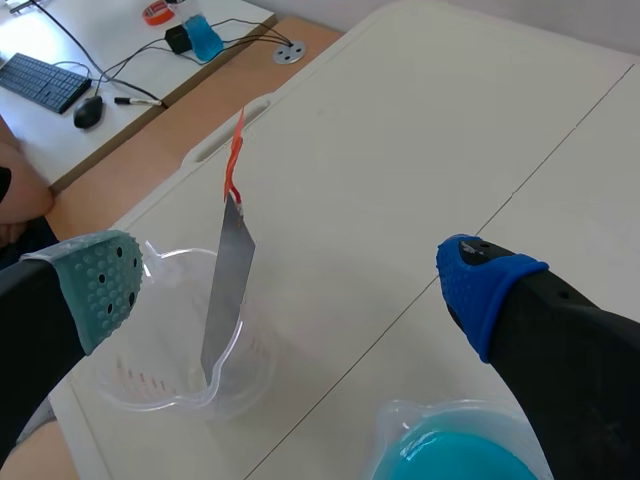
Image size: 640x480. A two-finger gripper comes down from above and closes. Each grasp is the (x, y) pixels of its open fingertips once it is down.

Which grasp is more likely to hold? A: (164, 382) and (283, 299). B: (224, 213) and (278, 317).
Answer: B

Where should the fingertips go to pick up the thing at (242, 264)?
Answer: [[192, 294], [263, 396]]

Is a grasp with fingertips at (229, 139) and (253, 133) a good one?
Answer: Yes

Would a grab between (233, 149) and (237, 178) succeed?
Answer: No

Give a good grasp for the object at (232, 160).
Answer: [[225, 154], [252, 149]]

